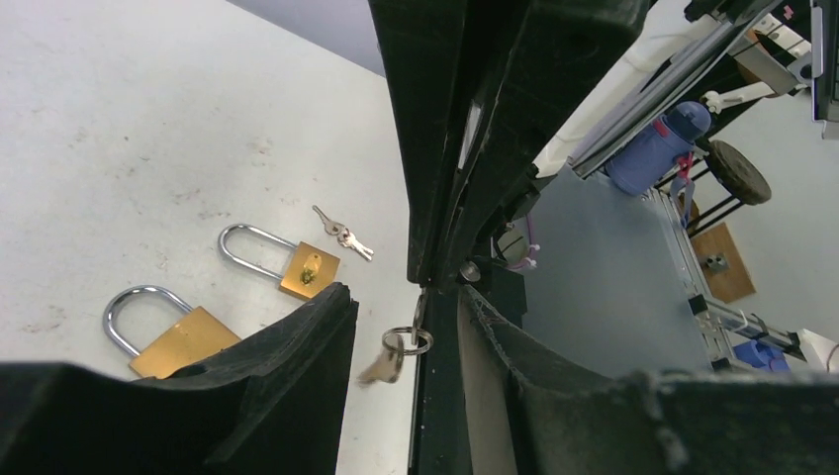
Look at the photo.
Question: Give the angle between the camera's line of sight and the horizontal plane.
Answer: around 45°

